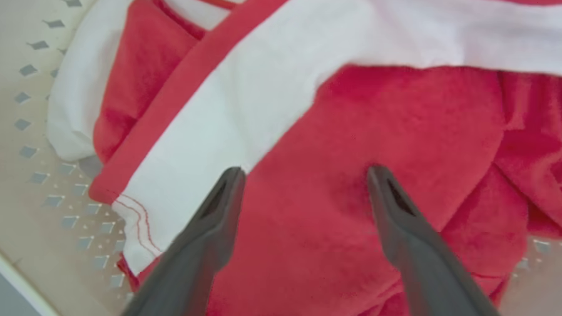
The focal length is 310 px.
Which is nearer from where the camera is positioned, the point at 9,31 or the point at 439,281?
the point at 439,281

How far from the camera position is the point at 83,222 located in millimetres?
167

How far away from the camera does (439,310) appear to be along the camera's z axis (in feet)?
0.199

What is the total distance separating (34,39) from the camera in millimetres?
141

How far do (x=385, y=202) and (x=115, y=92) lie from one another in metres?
0.119

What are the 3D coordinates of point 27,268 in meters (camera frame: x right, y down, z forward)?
(-0.111, 0.048, 0.137)

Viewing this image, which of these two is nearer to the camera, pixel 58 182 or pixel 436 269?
pixel 436 269

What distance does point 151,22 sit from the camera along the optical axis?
12.8cm

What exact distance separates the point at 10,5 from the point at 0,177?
0.247 feet

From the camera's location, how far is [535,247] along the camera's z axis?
13.4 centimetres

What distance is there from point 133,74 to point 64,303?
10.8cm

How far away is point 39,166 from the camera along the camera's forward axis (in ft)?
0.524

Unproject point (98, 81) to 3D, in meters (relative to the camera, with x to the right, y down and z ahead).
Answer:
(-0.088, -0.037, 0.152)

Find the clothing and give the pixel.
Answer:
(337, 238)

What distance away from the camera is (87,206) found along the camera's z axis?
0.173 meters

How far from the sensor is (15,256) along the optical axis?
13.6 centimetres

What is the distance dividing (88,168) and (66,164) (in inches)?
0.46

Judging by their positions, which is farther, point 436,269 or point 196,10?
point 196,10
